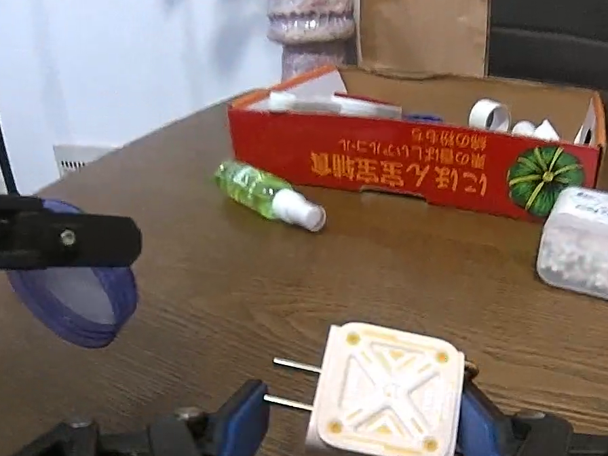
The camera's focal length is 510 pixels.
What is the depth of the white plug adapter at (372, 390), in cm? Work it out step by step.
Real size ≈ 3.5 cm
Endpoints: (317, 380), (460, 408)
Size in pixels = sqrt((460 - 317)^2 + (408 - 380)^2) = 146 px
Depth = focal length * real size / size in pixels = 510 * 3.5 / 146 = 12.2 cm
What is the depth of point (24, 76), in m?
1.17
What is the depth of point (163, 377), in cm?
25.0
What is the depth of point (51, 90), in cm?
114.4
